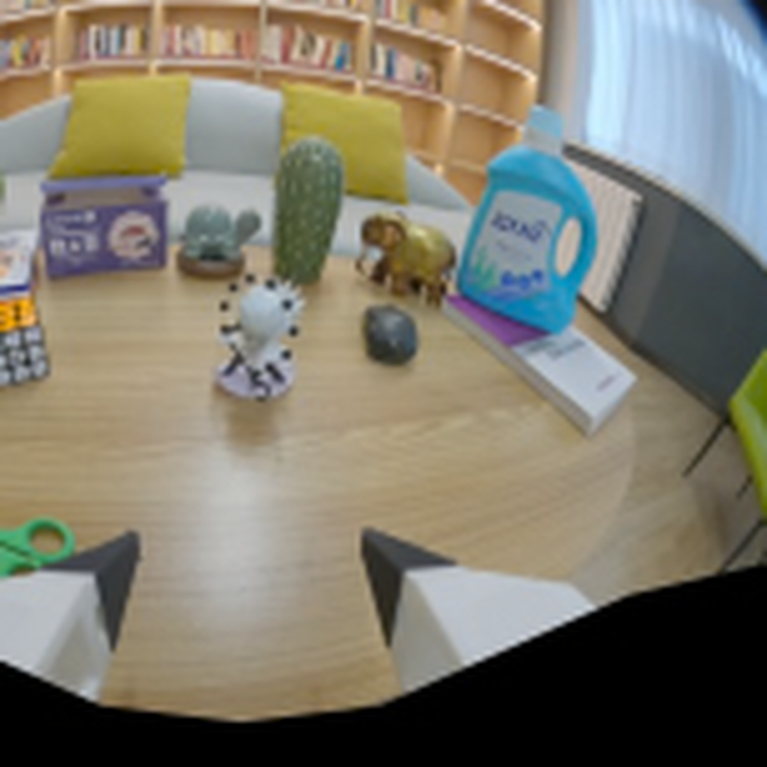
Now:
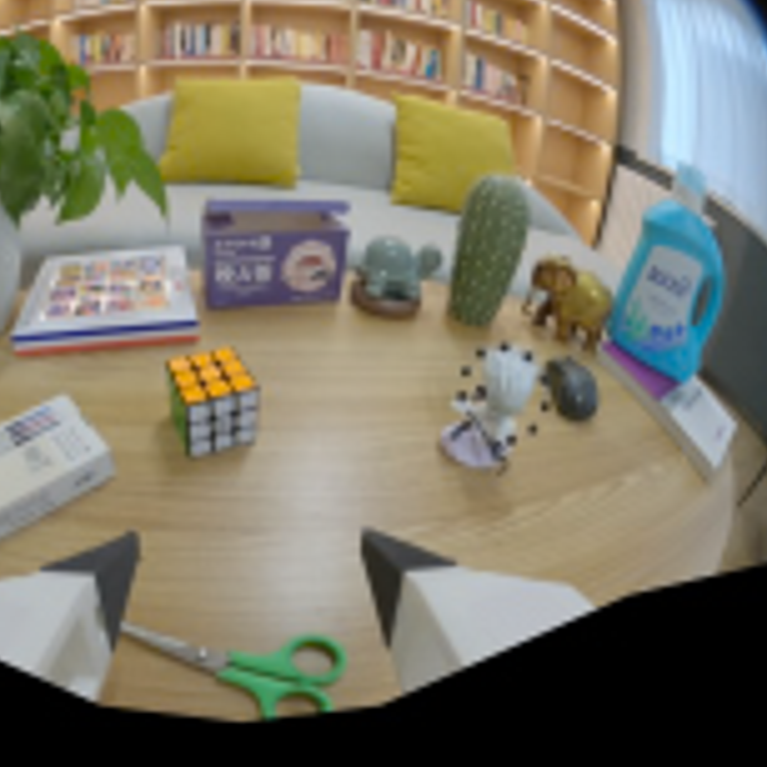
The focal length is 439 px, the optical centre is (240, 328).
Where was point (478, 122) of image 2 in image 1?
[369, 107]
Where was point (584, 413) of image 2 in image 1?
[402, 357]
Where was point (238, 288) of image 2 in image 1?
[70, 257]
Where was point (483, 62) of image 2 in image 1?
[395, 52]
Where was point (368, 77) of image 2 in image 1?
[276, 71]
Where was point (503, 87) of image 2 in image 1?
[417, 77]
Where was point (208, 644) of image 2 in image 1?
out of view
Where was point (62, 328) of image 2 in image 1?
out of view
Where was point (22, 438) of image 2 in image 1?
out of view
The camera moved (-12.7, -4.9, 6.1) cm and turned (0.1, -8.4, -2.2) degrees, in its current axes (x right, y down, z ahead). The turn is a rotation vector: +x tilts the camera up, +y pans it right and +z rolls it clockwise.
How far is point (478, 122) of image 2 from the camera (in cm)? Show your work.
Match in image 1: (369, 107)
Lens distortion: too large to triangulate
Depth ~ 109.0 cm
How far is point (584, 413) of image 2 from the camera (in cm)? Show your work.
Match in image 1: (402, 357)
Lens distortion: too large to triangulate
Depth ~ 32.4 cm
